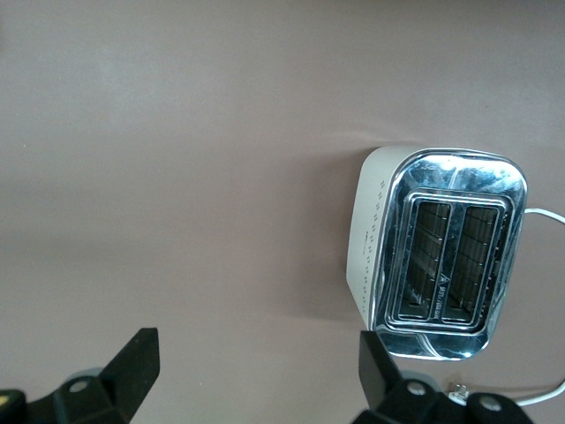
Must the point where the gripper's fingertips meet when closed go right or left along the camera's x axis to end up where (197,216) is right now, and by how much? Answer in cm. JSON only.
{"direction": "left", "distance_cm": 12.9}

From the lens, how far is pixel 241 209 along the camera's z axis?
54.3 centimetres

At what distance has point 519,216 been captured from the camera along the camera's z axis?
1.194 ft

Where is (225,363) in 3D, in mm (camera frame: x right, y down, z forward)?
(-105, 265, 599)

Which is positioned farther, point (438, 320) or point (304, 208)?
point (304, 208)

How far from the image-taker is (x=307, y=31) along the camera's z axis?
491mm

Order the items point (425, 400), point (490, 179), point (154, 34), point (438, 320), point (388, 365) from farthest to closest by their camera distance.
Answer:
point (154, 34), point (438, 320), point (490, 179), point (388, 365), point (425, 400)

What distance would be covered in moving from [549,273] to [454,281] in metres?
0.27

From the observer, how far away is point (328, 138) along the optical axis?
0.52 m

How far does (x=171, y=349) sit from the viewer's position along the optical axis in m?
0.59

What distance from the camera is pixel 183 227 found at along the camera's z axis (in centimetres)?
54.9

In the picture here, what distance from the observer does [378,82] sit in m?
0.51

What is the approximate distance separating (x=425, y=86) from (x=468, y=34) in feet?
0.30

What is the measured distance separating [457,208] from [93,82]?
526 millimetres

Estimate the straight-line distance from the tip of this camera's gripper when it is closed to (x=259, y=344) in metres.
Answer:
0.46

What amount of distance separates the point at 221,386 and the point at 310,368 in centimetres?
16.3

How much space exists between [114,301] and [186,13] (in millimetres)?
469

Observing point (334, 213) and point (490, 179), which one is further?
point (334, 213)

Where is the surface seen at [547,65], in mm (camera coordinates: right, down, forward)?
(388, -218, 500)

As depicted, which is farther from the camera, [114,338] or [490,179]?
[114,338]

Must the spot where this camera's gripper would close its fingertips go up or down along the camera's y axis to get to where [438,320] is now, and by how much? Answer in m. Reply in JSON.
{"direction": "down", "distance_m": 0.065}

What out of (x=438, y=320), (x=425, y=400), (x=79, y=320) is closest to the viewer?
(x=425, y=400)

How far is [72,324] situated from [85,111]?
358 mm

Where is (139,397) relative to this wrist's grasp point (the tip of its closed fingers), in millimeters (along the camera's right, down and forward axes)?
(-45, 11, -33)

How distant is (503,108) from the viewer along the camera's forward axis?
1.682 ft

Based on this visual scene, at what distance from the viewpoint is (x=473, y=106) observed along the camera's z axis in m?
0.51

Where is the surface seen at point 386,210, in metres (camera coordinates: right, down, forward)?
(0.110, -0.003, 0.372)
